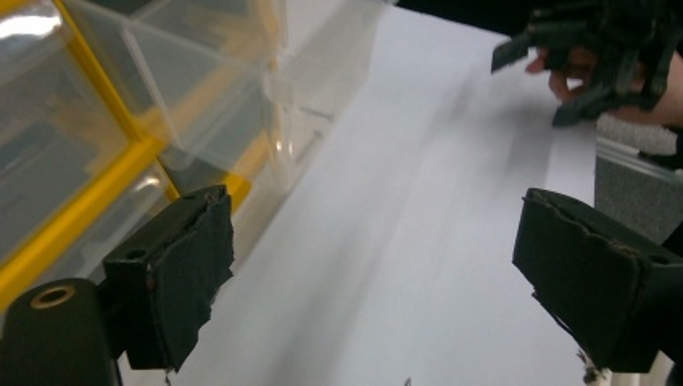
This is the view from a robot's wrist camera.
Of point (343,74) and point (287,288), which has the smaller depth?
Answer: Point (343,74)
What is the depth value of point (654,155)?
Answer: 123.6 cm
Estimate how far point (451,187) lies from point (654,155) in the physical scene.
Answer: 136.2 cm
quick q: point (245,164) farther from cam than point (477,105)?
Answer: No
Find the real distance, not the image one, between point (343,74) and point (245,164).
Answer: 7.1 cm
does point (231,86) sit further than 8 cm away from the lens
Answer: Yes
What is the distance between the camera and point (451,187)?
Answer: 33.9 cm
